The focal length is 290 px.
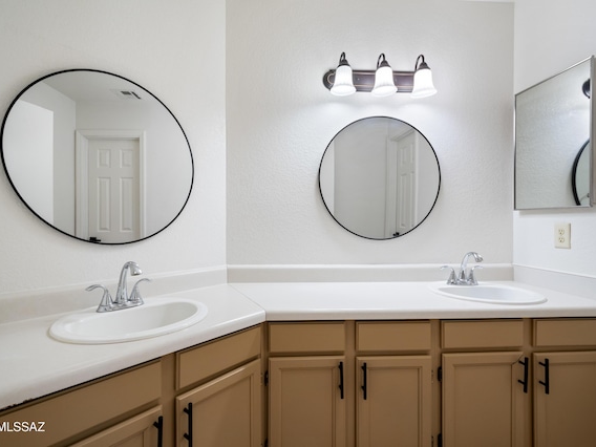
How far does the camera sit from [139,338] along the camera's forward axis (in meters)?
0.91

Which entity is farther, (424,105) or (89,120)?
(424,105)

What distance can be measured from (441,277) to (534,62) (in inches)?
53.1

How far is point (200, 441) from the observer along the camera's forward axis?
0.99 meters

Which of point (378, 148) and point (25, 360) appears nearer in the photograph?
point (25, 360)

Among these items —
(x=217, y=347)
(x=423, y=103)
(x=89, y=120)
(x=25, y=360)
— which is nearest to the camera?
(x=25, y=360)

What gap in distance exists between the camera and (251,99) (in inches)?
67.7

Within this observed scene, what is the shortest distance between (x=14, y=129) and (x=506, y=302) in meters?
2.11

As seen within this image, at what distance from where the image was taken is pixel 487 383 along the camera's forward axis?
1.25 metres

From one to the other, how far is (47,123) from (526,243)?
249 centimetres

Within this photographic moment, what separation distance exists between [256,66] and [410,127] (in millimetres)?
1006

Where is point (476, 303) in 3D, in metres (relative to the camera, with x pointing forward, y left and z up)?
(1.32, -0.80, -0.36)

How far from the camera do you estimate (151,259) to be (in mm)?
1417

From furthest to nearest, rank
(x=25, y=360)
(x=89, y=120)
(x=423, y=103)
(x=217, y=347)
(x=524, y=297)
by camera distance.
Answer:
1. (x=423, y=103)
2. (x=524, y=297)
3. (x=89, y=120)
4. (x=217, y=347)
5. (x=25, y=360)

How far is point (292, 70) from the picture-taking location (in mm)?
1740

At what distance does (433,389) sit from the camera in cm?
125

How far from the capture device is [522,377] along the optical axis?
1.26 m

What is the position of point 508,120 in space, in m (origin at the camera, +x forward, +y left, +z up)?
(1.85, -1.32, 0.65)

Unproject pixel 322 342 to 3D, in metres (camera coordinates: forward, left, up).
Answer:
(1.22, -0.10, -0.50)

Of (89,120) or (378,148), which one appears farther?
(378,148)

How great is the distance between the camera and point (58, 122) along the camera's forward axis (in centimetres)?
116

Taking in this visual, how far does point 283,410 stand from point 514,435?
3.26 feet

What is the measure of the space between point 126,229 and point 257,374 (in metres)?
0.88
